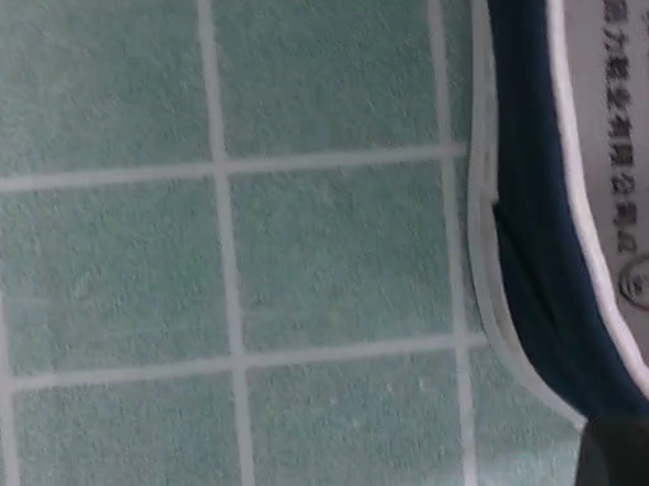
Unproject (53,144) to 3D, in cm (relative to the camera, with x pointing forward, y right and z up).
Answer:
(22.7, -5.4, 2.0)

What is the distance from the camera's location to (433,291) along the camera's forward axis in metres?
0.240

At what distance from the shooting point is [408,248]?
238mm

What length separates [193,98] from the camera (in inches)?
9.06

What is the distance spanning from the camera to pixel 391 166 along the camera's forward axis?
23.7 cm

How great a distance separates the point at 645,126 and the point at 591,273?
0.079 meters

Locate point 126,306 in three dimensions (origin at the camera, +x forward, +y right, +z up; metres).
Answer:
(0.230, -0.040, -0.013)

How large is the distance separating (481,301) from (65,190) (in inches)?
3.49

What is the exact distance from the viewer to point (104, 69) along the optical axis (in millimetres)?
227

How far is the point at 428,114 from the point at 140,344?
75mm

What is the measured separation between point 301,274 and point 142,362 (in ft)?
0.121

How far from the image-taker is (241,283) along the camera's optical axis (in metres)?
0.234

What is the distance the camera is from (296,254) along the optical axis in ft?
0.773

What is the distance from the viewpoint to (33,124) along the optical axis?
0.226 metres

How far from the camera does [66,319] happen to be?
230 mm

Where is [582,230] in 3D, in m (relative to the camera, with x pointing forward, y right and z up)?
(0.174, 0.039, 0.002)

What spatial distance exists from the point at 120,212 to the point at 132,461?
0.167 feet
